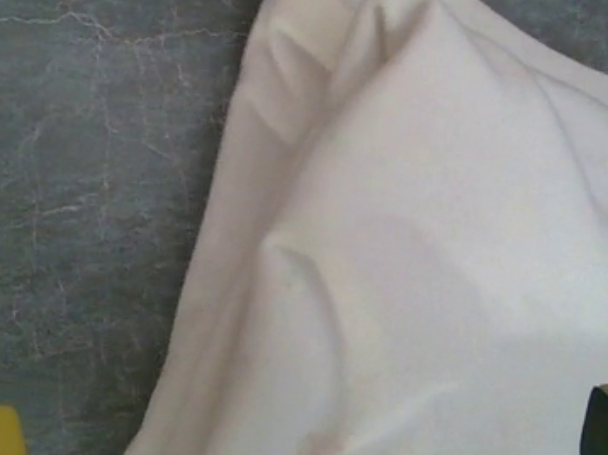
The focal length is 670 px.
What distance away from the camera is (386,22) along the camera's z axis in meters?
0.151

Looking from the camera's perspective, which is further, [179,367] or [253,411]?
[179,367]

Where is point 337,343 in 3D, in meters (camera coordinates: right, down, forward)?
(0.007, 0.025, 0.148)

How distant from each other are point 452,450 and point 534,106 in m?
0.084

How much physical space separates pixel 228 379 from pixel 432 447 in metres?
0.052

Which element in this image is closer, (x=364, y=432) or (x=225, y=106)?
(x=364, y=432)

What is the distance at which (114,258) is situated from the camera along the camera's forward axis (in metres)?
0.165

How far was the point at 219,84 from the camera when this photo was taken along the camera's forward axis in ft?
0.564

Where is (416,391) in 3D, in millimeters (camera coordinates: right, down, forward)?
(26, 37, 157)

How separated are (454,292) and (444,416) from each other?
3.0 cm

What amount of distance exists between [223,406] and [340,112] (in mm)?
68

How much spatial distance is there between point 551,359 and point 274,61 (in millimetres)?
103

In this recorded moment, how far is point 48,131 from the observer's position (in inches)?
6.11

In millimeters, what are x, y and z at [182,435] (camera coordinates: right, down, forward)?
(-27, 46, 153)

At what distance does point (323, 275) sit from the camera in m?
0.146

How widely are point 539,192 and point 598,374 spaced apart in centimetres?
5.6

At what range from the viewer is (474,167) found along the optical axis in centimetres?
15.4

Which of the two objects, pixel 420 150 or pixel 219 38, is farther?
pixel 219 38

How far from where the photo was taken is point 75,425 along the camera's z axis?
6.51 inches

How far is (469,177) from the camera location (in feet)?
0.506

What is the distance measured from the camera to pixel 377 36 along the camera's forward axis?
153 millimetres
